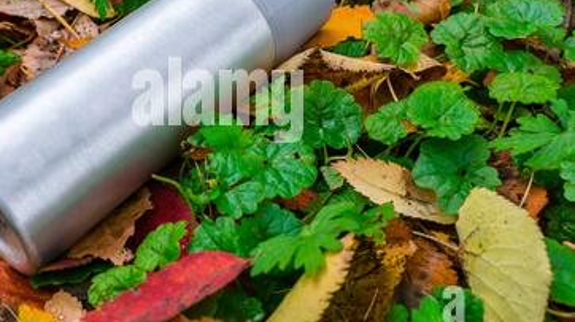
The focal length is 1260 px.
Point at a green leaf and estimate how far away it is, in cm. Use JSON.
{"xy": [455, 168], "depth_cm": 45.6}
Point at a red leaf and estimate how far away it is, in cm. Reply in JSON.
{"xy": [159, 297], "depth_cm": 40.4}
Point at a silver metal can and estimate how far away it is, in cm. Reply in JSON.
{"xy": [94, 99], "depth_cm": 44.1}
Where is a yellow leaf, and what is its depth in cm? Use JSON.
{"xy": [504, 264], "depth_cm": 41.6}
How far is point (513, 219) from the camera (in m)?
0.423
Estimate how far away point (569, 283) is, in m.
0.417
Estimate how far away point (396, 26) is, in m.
0.500
